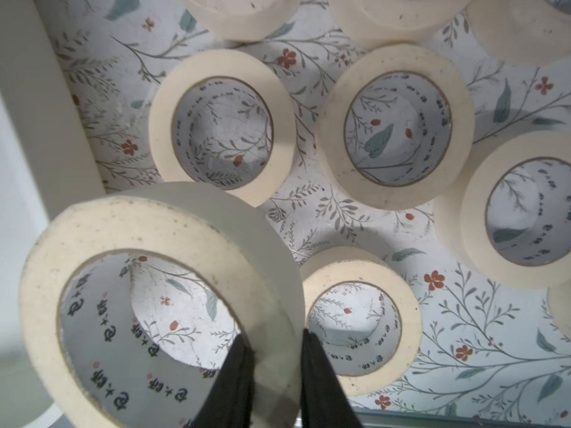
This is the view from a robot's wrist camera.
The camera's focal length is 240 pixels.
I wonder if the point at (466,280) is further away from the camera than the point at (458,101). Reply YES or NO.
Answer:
YES
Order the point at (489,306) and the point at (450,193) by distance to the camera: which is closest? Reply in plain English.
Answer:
Of the point at (489,306) and the point at (450,193), the shallower in depth is the point at (450,193).
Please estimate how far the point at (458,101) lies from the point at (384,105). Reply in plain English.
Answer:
The Euclidean distance from the point at (458,101) to the point at (384,105) measures 5.5 centimetres.
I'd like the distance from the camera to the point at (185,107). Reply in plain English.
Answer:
From the lens, the point at (185,107) is about 19.0 centimetres away.
